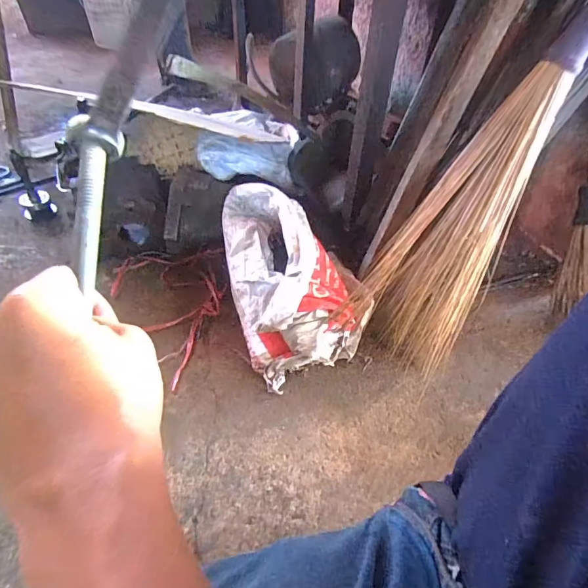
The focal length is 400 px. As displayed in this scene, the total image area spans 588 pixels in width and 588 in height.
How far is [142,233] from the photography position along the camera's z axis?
100.9cm

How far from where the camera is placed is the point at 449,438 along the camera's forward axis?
0.752 metres

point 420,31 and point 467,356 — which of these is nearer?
point 467,356

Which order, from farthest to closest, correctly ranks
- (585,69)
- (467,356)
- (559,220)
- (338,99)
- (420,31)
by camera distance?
(338,99)
(420,31)
(559,220)
(467,356)
(585,69)

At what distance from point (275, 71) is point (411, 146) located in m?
0.888

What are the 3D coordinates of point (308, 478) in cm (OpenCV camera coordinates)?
(2.6, 32.2, 68.8)

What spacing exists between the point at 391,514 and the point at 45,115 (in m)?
2.023

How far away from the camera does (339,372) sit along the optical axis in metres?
0.849

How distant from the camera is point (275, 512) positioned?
64.9cm

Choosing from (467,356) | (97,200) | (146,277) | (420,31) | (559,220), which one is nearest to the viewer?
(97,200)

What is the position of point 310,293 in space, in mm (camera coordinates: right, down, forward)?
(31, -1, 766)

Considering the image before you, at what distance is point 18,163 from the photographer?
1.079 meters

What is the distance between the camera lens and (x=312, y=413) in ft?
2.539

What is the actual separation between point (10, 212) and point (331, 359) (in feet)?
3.563

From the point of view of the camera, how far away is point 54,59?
226.8cm

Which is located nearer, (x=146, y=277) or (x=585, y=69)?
(x=585, y=69)

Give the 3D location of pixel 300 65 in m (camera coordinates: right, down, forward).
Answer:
(0.025, -0.930, 1.610)

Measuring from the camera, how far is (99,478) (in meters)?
0.137

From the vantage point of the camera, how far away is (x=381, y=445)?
737mm

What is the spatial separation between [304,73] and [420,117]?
90.4 centimetres

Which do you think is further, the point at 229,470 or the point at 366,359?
the point at 366,359

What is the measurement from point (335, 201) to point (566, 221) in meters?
0.659

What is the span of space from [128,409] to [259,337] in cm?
66.0
